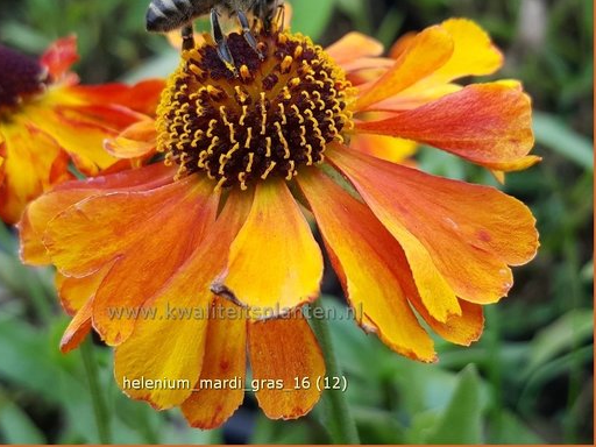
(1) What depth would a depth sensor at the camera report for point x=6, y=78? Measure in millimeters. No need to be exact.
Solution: 145mm
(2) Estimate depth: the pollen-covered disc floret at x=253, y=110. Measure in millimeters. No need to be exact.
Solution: 121mm
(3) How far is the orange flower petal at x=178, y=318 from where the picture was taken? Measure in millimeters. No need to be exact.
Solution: 111mm
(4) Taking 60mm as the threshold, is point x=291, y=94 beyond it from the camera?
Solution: yes
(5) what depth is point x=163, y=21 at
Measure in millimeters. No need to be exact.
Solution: 129mm
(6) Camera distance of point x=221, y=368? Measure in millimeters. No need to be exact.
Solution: 113mm
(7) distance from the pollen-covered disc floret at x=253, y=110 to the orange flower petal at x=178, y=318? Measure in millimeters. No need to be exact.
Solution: 22mm
